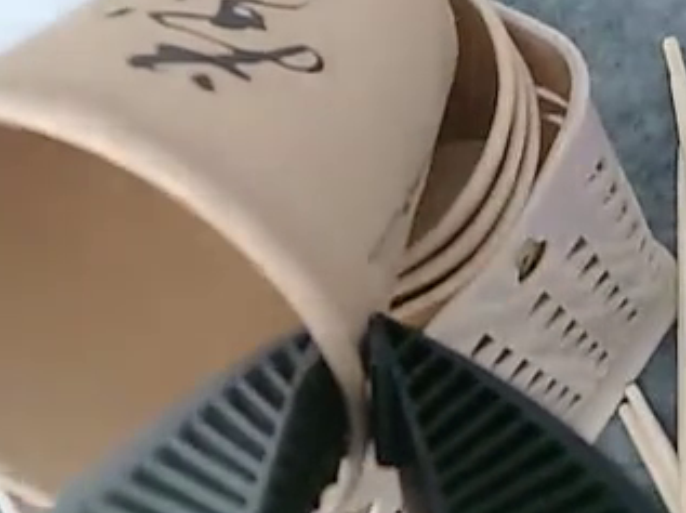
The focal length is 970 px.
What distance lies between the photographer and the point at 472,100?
0.204 meters

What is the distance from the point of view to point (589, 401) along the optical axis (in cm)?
29.3

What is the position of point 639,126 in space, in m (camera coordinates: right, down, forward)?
(0.108, -0.047, 0.346)

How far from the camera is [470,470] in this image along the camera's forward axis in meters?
0.096

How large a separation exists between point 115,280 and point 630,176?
0.226m

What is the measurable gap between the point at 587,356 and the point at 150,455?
0.193 metres

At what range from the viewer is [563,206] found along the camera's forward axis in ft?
0.702

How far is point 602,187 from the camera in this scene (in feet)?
0.744

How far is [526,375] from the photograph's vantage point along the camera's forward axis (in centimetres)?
24.6

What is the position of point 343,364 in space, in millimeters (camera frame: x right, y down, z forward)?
(0, 13, 120)

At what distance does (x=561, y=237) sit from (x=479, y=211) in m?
0.033

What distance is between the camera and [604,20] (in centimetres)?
36.2

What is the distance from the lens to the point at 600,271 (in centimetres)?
25.1

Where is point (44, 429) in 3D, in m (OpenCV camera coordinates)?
(-0.046, 0.027, 0.162)

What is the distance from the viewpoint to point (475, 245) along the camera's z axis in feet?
0.646
